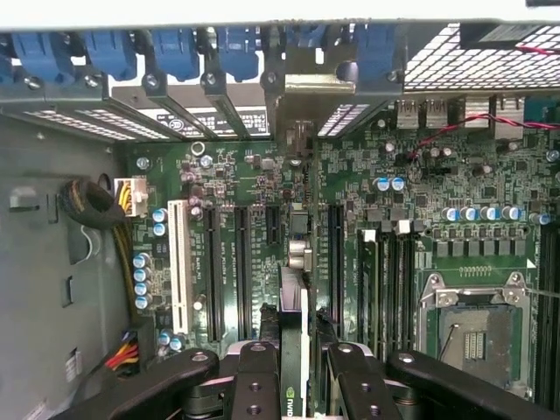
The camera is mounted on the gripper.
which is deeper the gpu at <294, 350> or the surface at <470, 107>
That would be the surface at <470, 107>.
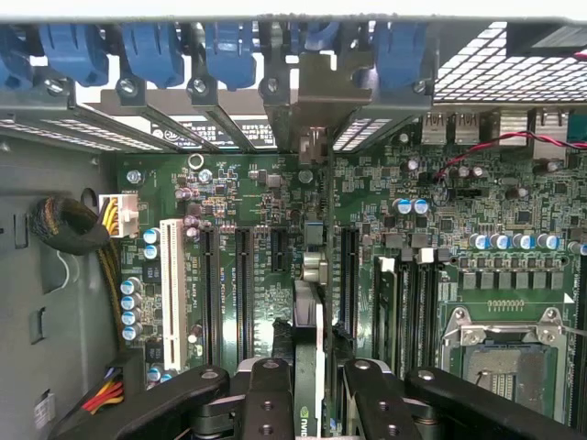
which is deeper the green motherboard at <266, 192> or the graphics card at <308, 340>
That would be the green motherboard.
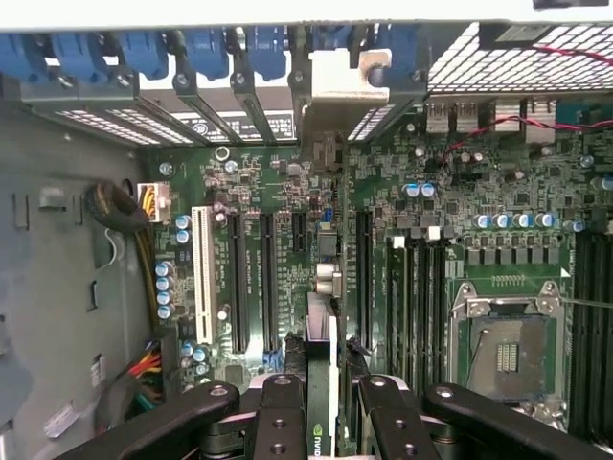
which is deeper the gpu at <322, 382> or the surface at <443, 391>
That would be the gpu at <322, 382>.
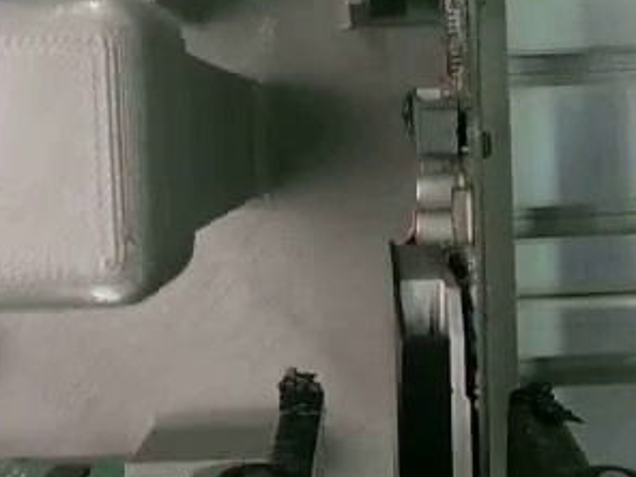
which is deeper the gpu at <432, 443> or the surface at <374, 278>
That would be the surface at <374, 278>.
